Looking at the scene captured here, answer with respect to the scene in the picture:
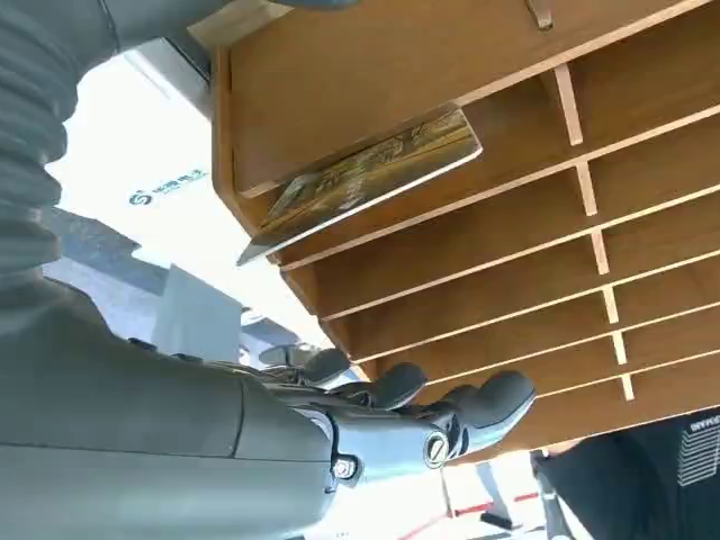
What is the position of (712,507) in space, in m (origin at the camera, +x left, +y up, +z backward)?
(-0.499, -0.337, -0.653)

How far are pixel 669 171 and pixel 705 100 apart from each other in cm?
2.5

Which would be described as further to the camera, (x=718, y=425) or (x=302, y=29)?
(x=718, y=425)

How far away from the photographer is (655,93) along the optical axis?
131mm

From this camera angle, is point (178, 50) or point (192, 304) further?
point (192, 304)

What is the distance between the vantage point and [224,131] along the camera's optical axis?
157 mm

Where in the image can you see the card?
(363,179)

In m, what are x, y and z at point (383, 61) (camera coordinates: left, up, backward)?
(-0.007, 0.060, -0.140)

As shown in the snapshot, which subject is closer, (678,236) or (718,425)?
(678,236)

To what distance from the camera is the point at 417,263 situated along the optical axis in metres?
0.170

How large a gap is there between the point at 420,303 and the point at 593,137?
0.087 m

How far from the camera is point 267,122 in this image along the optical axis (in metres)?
0.153

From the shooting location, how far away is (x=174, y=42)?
0.537 ft

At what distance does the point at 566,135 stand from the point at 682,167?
0.133 ft

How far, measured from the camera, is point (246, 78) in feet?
0.544

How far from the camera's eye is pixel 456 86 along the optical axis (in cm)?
12.5

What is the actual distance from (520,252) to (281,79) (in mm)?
95

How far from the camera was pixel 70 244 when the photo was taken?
4.838 ft
